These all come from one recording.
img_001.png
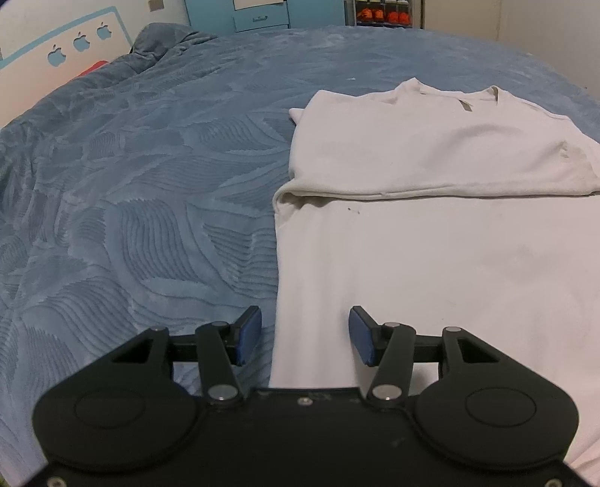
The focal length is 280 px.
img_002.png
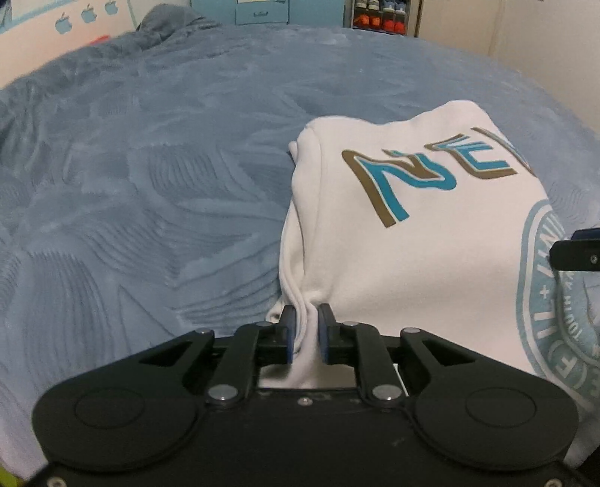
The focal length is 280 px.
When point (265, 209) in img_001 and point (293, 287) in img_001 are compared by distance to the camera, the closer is point (293, 287) in img_001.
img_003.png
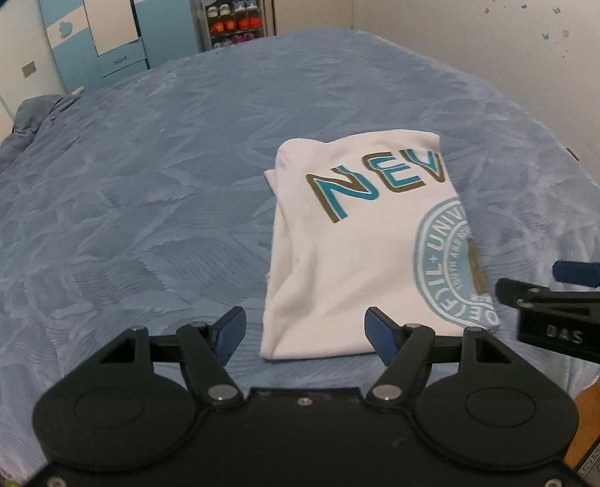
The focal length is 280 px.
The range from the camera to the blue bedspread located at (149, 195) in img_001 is 28.9 centimetres.
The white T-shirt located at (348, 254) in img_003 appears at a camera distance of 22.1 centimetres.
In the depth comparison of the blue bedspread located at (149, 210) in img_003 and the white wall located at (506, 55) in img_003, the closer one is the blue bedspread.
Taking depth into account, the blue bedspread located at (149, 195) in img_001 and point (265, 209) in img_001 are 15.2 centimetres apart.
